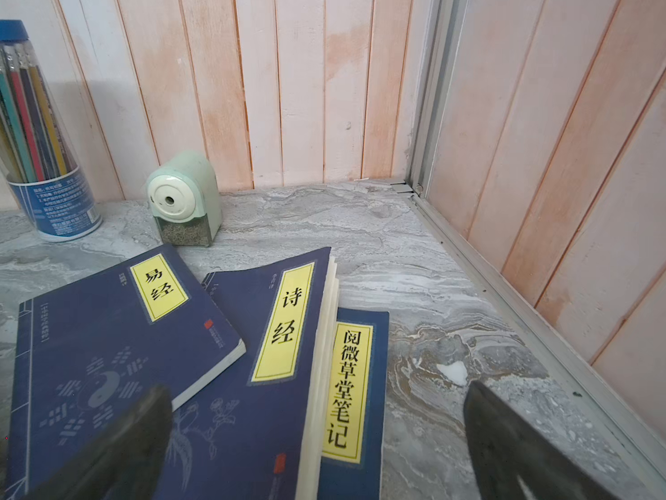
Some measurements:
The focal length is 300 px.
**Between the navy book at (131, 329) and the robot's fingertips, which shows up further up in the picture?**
the navy book at (131, 329)

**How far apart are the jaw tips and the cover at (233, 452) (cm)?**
8.9 cm

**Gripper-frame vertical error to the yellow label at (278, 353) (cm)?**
6.3 cm down

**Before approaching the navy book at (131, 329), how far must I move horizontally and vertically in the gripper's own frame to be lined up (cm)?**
15.1 cm left, 8.5 cm down

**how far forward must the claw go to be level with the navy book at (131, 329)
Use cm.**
11.7 cm

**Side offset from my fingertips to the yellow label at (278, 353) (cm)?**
2.8 cm left

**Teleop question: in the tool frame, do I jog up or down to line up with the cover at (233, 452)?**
down

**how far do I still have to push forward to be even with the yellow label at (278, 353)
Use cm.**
7.5 cm

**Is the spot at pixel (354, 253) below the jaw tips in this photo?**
no

